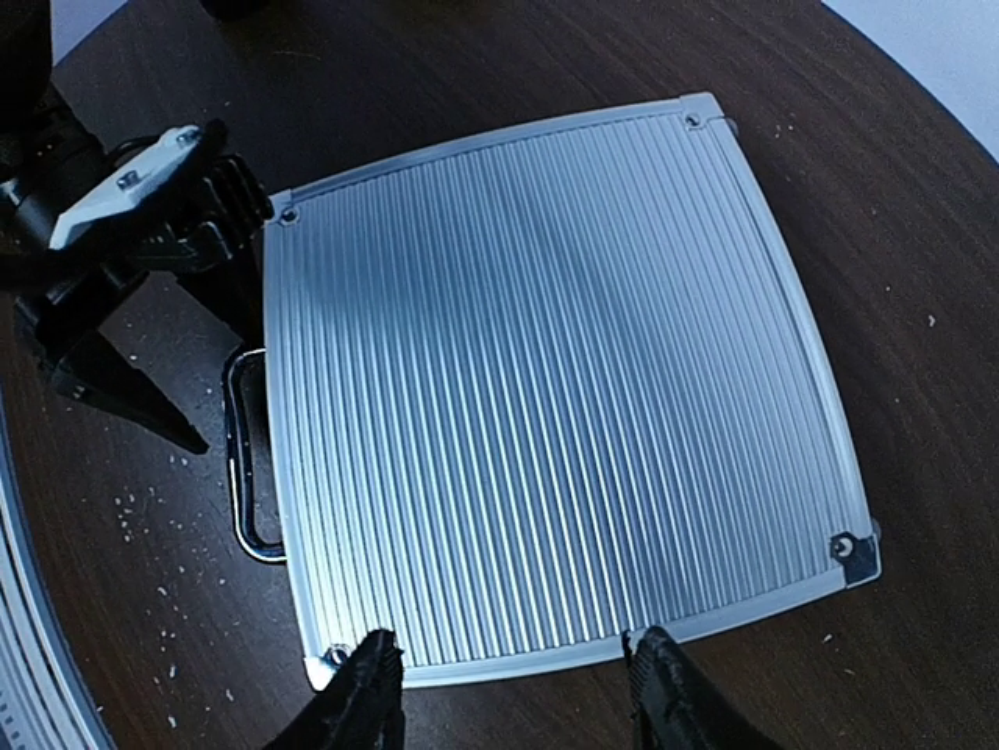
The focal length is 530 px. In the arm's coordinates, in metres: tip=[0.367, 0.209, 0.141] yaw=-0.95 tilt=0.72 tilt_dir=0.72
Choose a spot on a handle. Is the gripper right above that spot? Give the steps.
Handle: pixel (261, 550)
Spot straight below the gripper: (535, 607)
Offset right in the picture ~ -0.137 m
Offset up in the picture ~ 0.012 m
Picture right, in the arm's axes = (cos(yaw), sin(yaw)) = (cos(-0.95), sin(-0.95)) = (0.582, -0.813)
Picture up, in the arm's axes = (-sin(yaw), cos(yaw)) = (0.813, 0.582)
Move = offset right * picture right + offset up * picture up = -0.137 * (0.582, -0.813) + 0.012 * (0.813, 0.582) = (-0.070, 0.118) m
New position = tip + move = (0.367, 0.209) + (-0.070, 0.118) = (0.297, 0.327) m
Length of the move = sqrt((-0.070)**2 + 0.118**2) = 0.137 m
Lined up (within 0.02 m)? 0.137 >= 0.02, so no
